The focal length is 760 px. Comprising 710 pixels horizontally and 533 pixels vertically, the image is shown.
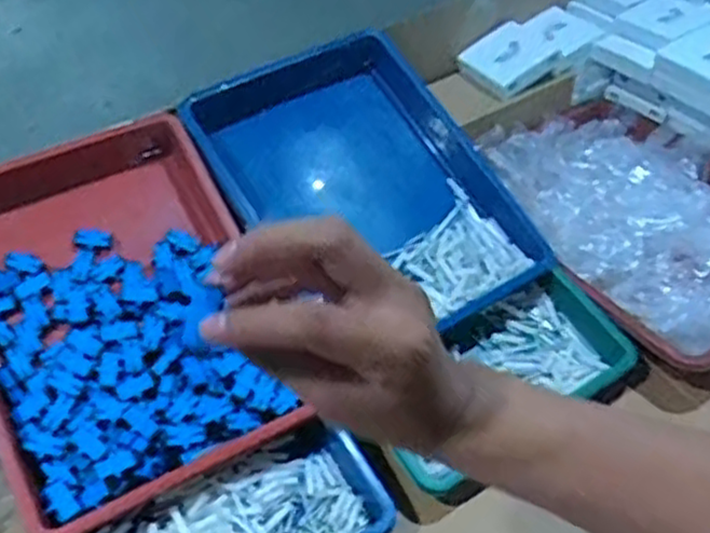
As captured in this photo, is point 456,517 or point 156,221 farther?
point 156,221

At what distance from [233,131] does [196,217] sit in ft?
0.34

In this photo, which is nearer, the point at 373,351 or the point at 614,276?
the point at 373,351

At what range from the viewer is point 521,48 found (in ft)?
2.81

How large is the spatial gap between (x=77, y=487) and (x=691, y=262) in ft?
1.92

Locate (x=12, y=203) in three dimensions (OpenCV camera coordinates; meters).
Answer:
(-0.295, -0.054, 0.654)

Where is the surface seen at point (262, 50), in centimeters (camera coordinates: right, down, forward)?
(-29.0, -68.0, 238.6)

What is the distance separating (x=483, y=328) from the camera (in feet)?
2.30

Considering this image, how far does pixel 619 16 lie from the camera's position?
864 mm

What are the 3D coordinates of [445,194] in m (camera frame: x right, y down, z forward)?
(0.089, -0.071, 0.747)

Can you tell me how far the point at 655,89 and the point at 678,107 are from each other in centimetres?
3.1

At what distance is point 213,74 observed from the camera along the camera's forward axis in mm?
2414

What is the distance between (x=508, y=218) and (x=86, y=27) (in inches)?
85.08

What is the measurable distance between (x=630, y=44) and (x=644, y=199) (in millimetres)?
190

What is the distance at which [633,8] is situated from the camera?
0.86m

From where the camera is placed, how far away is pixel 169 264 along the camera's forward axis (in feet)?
2.15

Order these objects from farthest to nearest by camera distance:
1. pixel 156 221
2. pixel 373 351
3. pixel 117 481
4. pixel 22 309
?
pixel 156 221 → pixel 22 309 → pixel 117 481 → pixel 373 351

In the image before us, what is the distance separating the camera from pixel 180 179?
2.263ft

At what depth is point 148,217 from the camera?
690 millimetres

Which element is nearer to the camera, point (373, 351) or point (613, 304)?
point (373, 351)

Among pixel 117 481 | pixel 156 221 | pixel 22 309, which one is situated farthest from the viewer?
pixel 156 221

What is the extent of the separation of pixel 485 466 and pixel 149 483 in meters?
0.29

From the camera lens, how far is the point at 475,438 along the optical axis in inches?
15.30
